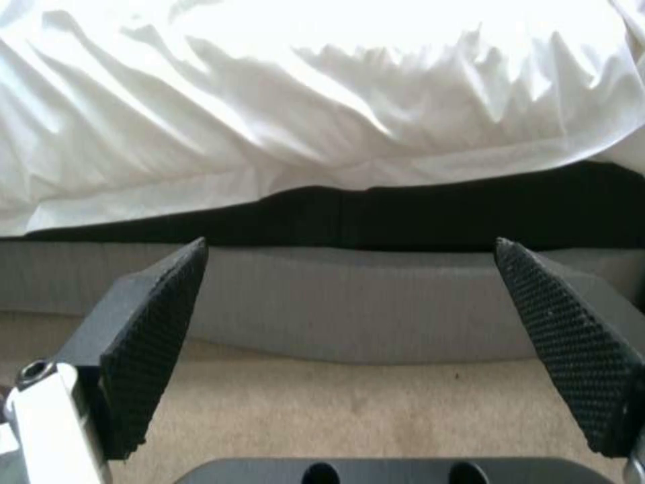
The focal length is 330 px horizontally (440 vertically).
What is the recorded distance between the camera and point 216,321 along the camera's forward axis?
0.693 meters

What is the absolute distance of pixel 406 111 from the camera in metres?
0.482

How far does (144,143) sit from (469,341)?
658mm

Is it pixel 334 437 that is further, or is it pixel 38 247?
pixel 38 247

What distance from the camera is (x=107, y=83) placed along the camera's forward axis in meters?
0.438

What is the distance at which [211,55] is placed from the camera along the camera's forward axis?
441 millimetres

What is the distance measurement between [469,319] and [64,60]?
0.747 metres

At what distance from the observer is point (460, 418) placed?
607 mm

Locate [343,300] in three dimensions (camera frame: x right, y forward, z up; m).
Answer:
(0.037, 0.639, -0.085)

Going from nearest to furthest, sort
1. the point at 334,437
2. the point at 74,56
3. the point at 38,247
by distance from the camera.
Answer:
1. the point at 74,56
2. the point at 334,437
3. the point at 38,247

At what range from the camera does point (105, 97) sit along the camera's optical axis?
446 millimetres

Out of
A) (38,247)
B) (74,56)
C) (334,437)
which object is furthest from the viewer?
(38,247)

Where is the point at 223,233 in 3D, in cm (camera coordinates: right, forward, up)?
(-19.3, 62.0, 1.2)

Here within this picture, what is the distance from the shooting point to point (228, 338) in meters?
0.702

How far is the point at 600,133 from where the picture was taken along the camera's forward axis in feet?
1.652

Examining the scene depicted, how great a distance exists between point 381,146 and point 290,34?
0.585ft

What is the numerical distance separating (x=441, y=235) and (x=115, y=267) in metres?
0.677

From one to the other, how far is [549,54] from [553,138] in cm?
9.8

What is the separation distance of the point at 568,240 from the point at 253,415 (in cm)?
67.8

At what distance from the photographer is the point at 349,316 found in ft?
2.137

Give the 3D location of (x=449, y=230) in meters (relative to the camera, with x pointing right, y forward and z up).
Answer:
(0.240, 0.626, 0.017)

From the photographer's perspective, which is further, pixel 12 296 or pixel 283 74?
pixel 12 296

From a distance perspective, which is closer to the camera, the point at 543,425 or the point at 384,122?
the point at 384,122
